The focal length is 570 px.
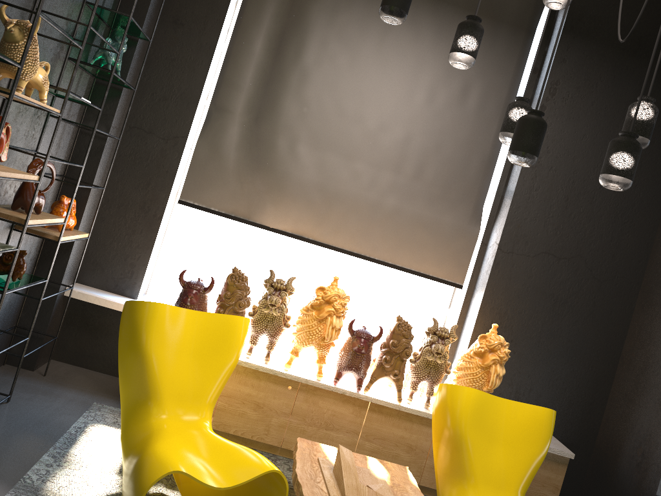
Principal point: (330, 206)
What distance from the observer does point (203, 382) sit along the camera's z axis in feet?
9.21

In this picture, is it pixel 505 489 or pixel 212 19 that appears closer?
pixel 505 489

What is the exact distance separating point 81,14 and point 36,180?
1096 mm

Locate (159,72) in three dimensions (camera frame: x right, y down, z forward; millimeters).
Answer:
(-1221, -954, 4067)

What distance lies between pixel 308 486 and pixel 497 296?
2030mm

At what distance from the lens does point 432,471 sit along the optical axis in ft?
11.9

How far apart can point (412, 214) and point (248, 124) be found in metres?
1.37

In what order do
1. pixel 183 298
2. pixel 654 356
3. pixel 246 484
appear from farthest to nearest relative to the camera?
1. pixel 654 356
2. pixel 183 298
3. pixel 246 484

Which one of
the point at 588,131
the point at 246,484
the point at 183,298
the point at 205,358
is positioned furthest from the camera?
the point at 588,131

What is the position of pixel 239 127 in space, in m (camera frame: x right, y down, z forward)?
(-0.66, -0.57, 4.12)

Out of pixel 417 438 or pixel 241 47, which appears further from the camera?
pixel 241 47

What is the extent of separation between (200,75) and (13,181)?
1.52 meters

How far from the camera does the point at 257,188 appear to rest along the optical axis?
4.12 metres

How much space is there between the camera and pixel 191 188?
13.4 ft

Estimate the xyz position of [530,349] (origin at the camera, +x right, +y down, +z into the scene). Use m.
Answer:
(1.43, 1.02, 4.07)

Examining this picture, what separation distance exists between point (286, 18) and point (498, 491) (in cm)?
328

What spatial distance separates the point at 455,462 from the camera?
2879mm

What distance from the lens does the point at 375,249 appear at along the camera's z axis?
13.8 ft

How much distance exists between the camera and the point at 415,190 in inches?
166

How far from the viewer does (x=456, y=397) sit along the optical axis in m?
2.93

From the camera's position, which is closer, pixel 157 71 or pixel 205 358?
pixel 205 358

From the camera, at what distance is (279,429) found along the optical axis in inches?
139

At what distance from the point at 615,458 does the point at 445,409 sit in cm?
174
